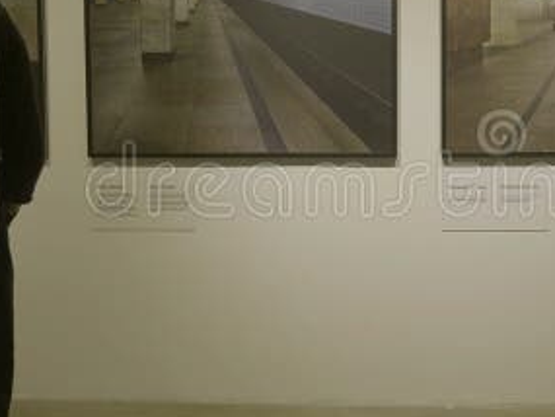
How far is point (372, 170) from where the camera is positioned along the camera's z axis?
4573 millimetres

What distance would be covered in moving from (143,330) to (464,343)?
126 cm

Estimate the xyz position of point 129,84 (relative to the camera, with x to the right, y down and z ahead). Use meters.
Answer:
(-0.56, -0.47, 4.62)

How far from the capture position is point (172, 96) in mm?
4600

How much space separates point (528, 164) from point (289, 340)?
45.3 inches

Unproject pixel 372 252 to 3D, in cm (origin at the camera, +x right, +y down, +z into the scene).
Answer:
(37, 17, 462)

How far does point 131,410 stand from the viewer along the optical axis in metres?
4.69

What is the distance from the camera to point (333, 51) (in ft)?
14.7

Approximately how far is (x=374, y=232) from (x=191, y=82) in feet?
2.97

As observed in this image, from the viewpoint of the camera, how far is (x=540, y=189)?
4498 mm

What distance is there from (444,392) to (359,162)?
954mm

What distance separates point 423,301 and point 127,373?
1199 millimetres

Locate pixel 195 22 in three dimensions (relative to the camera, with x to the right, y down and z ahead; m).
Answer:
(-0.31, -0.71, 4.55)

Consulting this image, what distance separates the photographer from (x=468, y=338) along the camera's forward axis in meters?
4.60

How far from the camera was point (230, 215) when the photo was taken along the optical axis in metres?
4.67

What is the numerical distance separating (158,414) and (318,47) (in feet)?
4.98

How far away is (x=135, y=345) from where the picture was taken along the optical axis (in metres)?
4.78

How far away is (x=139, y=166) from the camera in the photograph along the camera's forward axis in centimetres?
469
